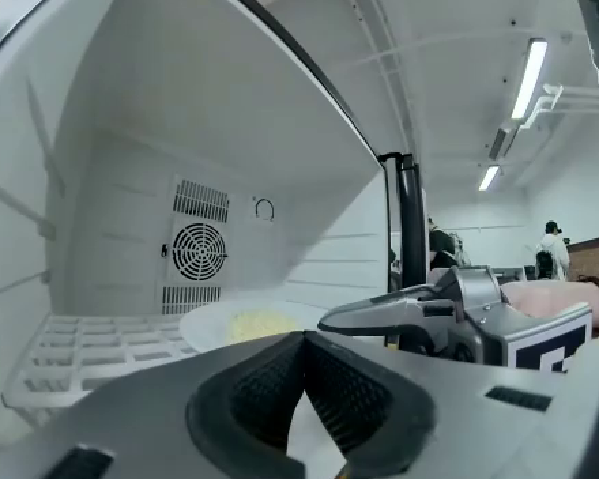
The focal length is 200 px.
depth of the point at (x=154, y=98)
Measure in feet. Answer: 0.5 feet
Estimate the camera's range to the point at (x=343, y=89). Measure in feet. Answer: 7.7 feet
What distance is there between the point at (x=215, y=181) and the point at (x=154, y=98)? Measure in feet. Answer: 0.5 feet
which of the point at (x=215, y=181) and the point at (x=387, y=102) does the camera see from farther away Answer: The point at (x=387, y=102)
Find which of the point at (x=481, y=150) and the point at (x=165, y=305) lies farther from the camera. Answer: The point at (x=481, y=150)
